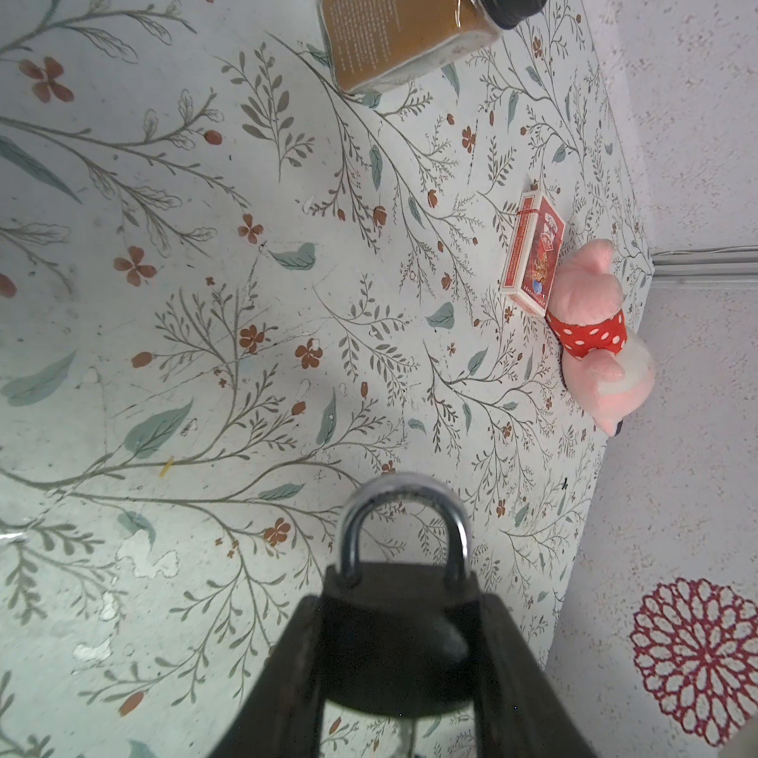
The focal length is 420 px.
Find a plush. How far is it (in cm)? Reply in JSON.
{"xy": [606, 356], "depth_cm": 41.9}
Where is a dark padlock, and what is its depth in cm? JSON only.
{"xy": [399, 611], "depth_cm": 7.8}
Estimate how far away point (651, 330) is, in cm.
72.4
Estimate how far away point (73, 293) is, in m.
0.16
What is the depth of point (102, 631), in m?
0.18
